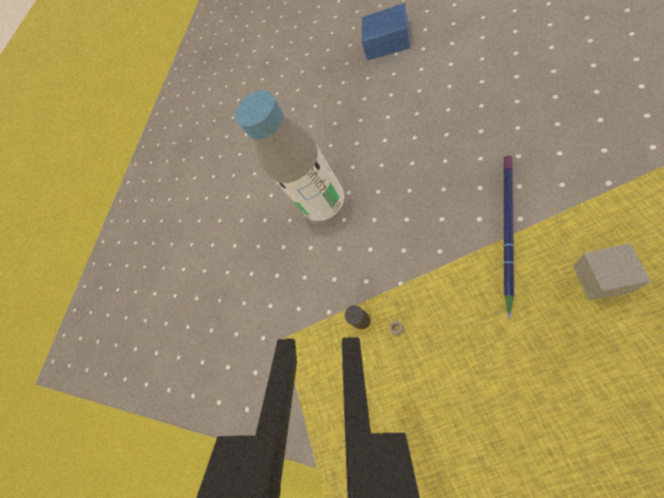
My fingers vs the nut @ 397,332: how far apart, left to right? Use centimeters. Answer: Looks like 5.9 cm to the right.
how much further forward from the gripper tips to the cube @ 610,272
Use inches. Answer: 2.1 in in the pointing direction.
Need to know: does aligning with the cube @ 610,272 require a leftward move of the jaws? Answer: no
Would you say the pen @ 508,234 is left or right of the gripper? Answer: For the pen @ 508,234, it's right.
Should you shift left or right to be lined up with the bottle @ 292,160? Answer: Hmm, left.
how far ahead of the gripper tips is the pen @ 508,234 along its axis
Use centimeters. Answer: I'd say 10.8 cm.
